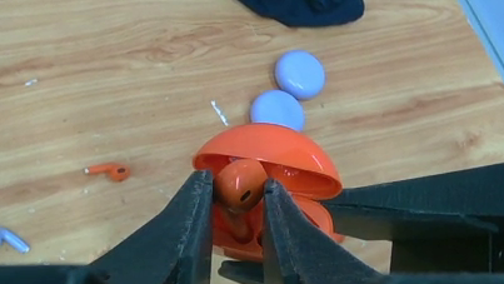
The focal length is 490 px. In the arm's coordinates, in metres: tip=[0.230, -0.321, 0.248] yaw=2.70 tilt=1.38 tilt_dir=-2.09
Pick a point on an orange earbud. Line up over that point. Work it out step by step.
Orange earbud: at (116, 172)
Where the gripper would land: (237, 190)
Gap right in the picture ≈ -0.017 m
Gap up in the picture ≈ 0.090 m
Picture right, in the arm's axes = (cos(yaw), sin(yaw)) = (cos(2.70), sin(2.70)) = (-0.904, 0.427)
Picture up, in the arm's axes = (-sin(yaw), cos(yaw)) = (-0.427, -0.904)
Move = gap right · picture right + gap up · picture up = -0.017 · (-0.904, 0.427) + 0.090 · (-0.427, -0.904) = (-0.023, -0.089) m
Goal = tip + move = (0.230, -0.321) + (-0.023, -0.089) = (0.207, -0.410) m
Length of the move = √((-0.023)² + (-0.089)²) = 0.092 m
Lined up to begin with (within 0.02 m)? 0.092 ≥ 0.02, so no
